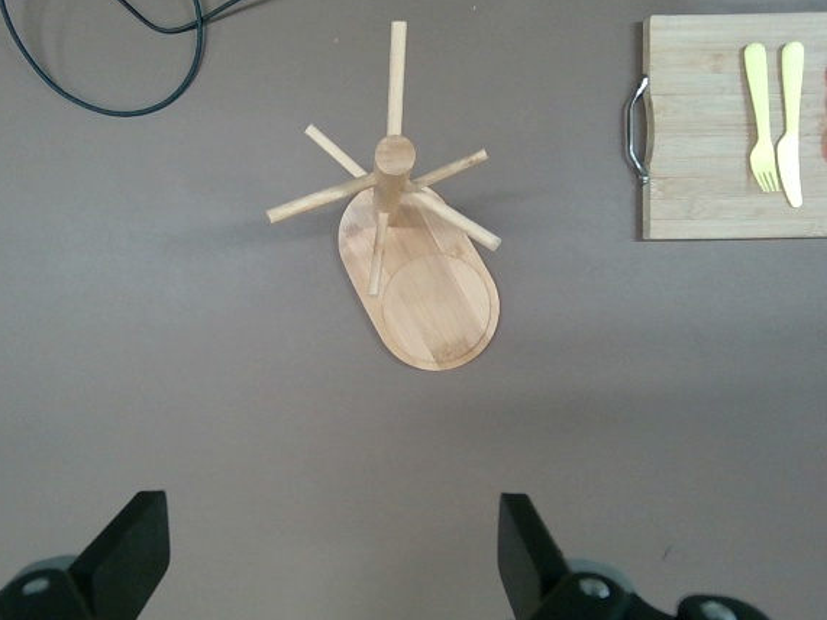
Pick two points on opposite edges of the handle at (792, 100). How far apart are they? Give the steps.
Actual size: about 9.3 cm
Edge pixels: (792, 42), (792, 132)
Apparent size = 132 - 42 = 90 px
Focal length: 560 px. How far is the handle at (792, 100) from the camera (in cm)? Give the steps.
Depth = focal length * actual size / apparent size = 560 * 9.3 / 90 = 57.9 cm
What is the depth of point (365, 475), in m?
0.63
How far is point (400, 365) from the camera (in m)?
0.63
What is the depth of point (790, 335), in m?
0.63
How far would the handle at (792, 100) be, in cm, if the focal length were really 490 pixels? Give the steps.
Depth = focal length * actual size / apparent size = 490 * 9.3 / 90 = 50.6 cm
